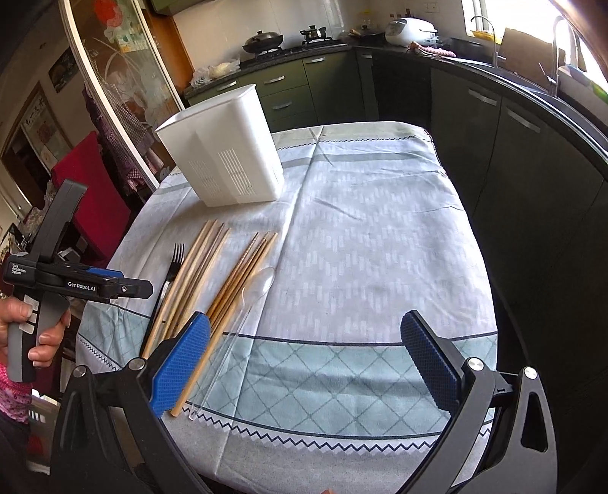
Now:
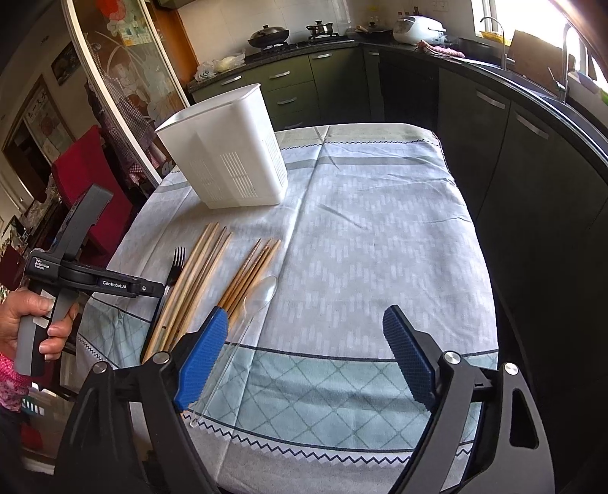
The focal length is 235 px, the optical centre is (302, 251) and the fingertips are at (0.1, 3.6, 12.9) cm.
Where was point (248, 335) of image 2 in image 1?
[246, 324]
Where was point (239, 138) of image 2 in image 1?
[236, 136]
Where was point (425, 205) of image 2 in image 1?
[418, 195]
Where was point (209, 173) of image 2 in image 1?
[208, 172]
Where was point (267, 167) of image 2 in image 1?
[264, 164]
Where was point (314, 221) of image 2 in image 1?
[310, 214]
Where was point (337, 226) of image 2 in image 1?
[332, 218]
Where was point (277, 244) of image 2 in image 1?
[274, 236]
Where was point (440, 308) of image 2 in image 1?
[436, 292]
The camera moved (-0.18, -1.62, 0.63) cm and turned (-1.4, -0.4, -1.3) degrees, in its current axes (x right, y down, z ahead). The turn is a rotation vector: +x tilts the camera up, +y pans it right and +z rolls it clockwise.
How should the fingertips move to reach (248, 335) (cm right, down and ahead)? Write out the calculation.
Same point in image 1: (246, 324)
Lens distortion: small
Corrected for the turn = (246, 324) rotated by (1.4, 0.4, 1.3) degrees = (247, 316)
Parallax in y = 316 - 335 = -19 px
Pixels from centre = 316 - 251 = 65 px
Depth = (focal length * move down - pixels from centre * move ahead) / parallax = (235 * (-1.62) - 65 * 0.63) / (-19) = (-380.7 - 40.95) / (-19) = -421.65 / (-19) = 22.2 cm
Right of the camera ~ -5.5 cm
Down from the camera ~ 8.5 cm
From the fingertips = (right, down, depth) - fingertips = (-5.5, 8.5, 22.2) - (0.1, 3.6, 12.9) = (-5.6, 4.9, 9.3) cm
Would closing now pinch that exact spot? no
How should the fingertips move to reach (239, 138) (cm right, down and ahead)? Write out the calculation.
Same point in image 1: (236, 136)
Lens distortion: too large to triangulate
Estimated depth ~ 22.9 cm
Right of the camera ~ -6.9 cm
Down from the camera ~ -12.3 cm
From the fingertips = (right, down, depth) - fingertips = (-6.9, -12.3, 22.9) - (0.1, 3.6, 12.9) = (-7.0, -15.9, 10.0) cm
Would closing now pinch that exact spot? no
